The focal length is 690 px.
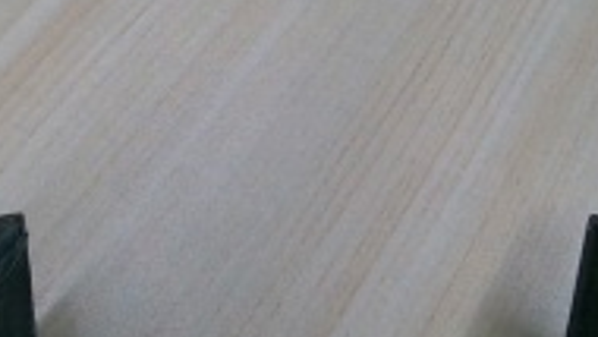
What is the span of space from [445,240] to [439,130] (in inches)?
0.89

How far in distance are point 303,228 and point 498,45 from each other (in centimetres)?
5.8

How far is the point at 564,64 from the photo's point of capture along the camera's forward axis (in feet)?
0.461

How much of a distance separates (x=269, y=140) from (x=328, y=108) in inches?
0.53

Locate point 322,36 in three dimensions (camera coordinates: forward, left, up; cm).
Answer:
(14.0, -0.4, 2.6)

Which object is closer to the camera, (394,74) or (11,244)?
(11,244)

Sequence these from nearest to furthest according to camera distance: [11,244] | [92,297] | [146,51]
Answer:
1. [11,244]
2. [92,297]
3. [146,51]

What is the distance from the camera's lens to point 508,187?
0.125 meters

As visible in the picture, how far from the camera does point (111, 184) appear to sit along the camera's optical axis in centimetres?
11.9

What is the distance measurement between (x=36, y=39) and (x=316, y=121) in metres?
0.058

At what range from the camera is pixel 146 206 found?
11.7 cm

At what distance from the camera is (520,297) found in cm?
11.4

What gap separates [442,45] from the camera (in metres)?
0.141

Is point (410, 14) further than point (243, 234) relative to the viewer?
Yes

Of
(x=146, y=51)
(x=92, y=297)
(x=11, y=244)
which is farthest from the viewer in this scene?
(x=146, y=51)

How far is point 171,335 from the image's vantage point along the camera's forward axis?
0.347ft

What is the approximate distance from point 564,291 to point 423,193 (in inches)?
1.11

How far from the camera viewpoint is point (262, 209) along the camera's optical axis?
0.389ft

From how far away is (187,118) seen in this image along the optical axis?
127mm

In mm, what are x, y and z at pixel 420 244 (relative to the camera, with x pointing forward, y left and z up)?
(118, -20, -13)

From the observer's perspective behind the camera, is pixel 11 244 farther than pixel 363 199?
No

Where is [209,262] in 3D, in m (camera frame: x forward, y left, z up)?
(0.113, 0.015, -0.016)
